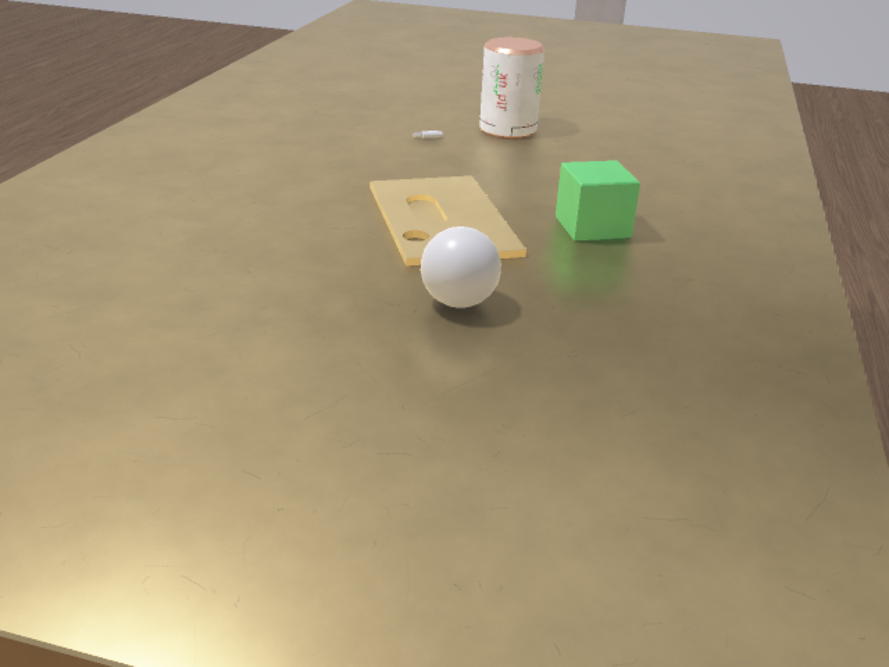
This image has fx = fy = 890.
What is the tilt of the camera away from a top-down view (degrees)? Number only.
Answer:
59
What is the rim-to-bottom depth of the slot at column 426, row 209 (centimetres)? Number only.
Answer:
0.6
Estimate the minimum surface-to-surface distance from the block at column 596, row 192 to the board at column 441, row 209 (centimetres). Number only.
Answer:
5.7
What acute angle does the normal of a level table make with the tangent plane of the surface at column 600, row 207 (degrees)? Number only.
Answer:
0
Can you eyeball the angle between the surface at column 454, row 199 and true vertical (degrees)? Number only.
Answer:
90
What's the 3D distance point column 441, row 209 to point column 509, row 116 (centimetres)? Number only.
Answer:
25.7
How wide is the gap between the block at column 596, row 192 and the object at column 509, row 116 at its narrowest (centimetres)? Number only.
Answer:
23.8
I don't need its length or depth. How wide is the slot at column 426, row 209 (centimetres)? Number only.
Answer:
3.1
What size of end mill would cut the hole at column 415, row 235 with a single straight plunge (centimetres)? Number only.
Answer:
2.5
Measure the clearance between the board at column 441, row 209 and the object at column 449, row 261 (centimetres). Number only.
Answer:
4.5
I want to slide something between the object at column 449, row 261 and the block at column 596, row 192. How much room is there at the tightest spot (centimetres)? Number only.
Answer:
13.9
